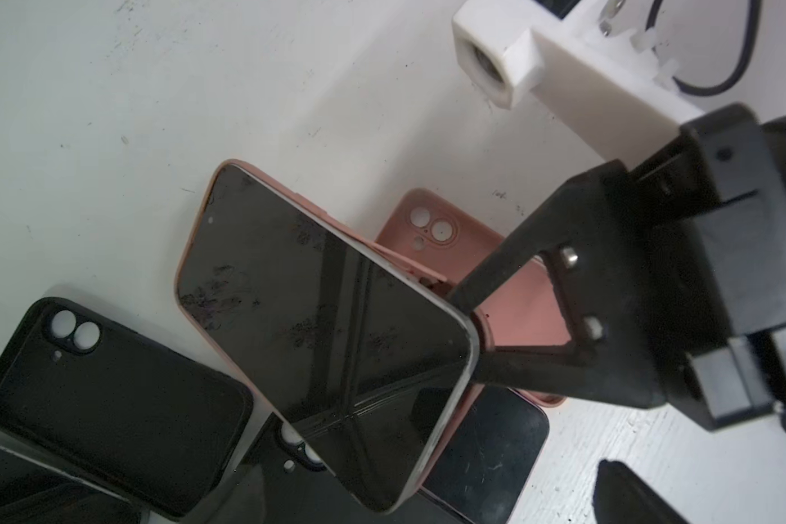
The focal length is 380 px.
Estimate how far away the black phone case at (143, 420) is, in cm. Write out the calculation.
Real span ≈ 15.4 cm
Opposite edges: (3, 353), (227, 461)
Span in the image = √((227 − 3)² + (461 − 353)²) = 249 px
Depth = focal length × real span ÷ span in the image = 380 × 15.4 ÷ 249 = 23.5 cm
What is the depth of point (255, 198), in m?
0.149
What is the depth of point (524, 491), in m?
0.223
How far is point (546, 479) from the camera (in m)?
0.225
